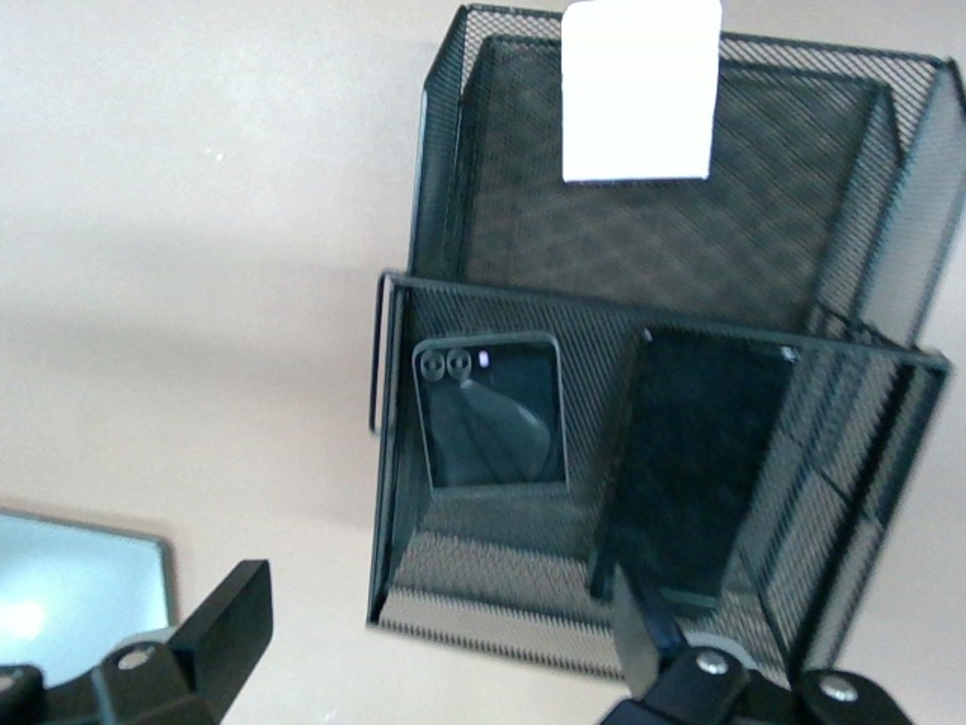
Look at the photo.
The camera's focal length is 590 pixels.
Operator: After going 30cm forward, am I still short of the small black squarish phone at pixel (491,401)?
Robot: no
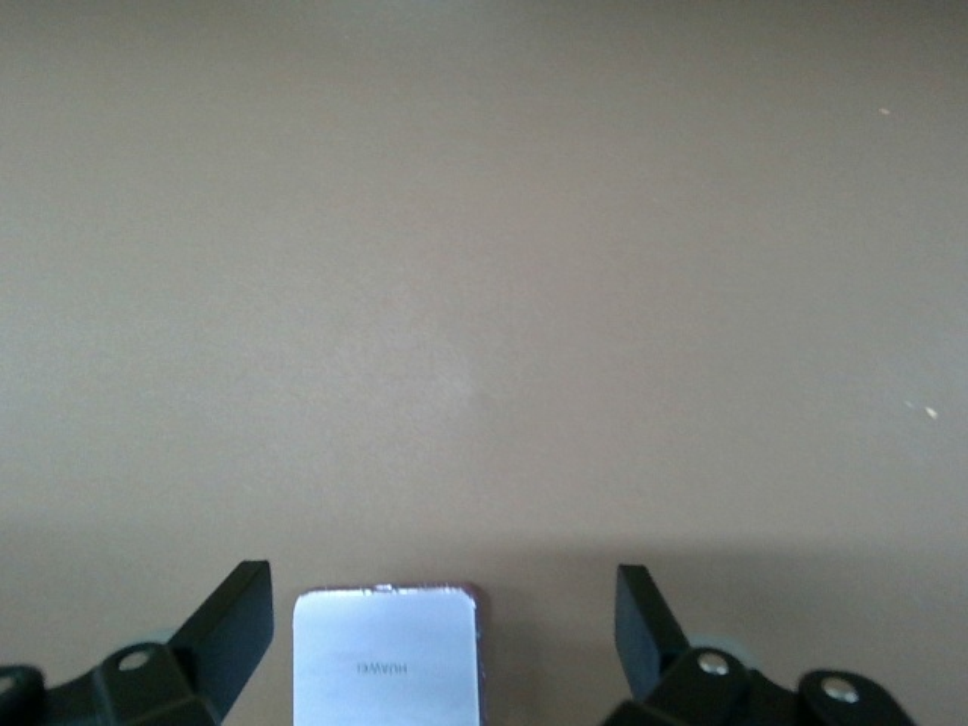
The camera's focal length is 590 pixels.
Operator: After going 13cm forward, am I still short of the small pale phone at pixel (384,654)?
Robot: no
